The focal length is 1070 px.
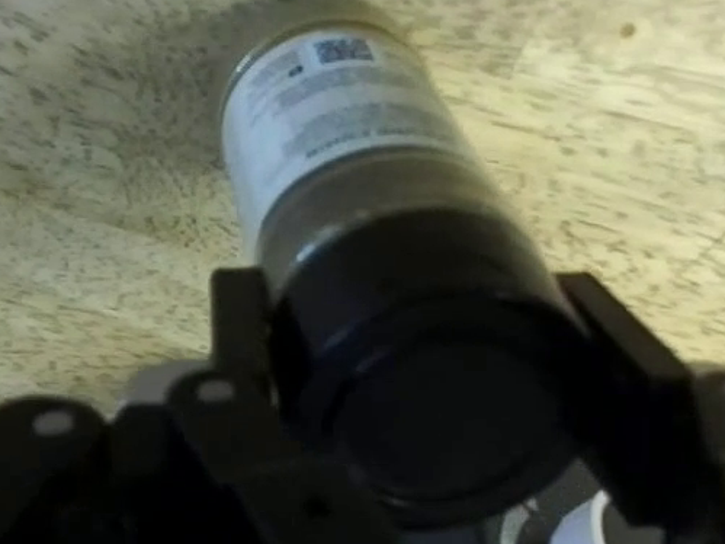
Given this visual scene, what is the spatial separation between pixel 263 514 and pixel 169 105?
0.468ft

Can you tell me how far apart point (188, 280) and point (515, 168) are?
0.079m

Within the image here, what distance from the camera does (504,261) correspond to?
14.7 cm

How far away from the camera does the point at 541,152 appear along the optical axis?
9.46 inches

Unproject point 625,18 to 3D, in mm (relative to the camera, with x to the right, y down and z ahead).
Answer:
(53, -52, 224)

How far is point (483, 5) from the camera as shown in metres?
0.219

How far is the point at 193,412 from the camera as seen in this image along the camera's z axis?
121 mm

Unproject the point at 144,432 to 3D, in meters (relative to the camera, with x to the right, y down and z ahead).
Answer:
(-0.026, 0.019, 0.124)

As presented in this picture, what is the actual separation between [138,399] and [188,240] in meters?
0.050

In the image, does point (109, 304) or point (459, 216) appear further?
point (109, 304)

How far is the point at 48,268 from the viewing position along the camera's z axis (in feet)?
0.795

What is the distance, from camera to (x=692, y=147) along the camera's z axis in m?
0.244

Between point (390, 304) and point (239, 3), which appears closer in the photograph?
point (390, 304)

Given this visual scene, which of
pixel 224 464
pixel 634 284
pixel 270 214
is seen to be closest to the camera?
pixel 224 464

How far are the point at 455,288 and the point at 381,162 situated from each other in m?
0.032

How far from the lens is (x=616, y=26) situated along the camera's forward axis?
0.740 ft

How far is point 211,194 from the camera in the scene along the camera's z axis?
0.775 feet

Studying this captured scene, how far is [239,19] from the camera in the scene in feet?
0.702

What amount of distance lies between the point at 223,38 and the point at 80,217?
5.4 centimetres

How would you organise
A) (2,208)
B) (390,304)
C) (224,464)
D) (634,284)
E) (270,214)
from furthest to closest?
(634,284)
(2,208)
(270,214)
(390,304)
(224,464)

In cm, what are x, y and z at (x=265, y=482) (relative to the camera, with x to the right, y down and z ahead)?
(-0.9, 2.0, 10.1)

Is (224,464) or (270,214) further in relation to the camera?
(270,214)

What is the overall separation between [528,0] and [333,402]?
114 millimetres
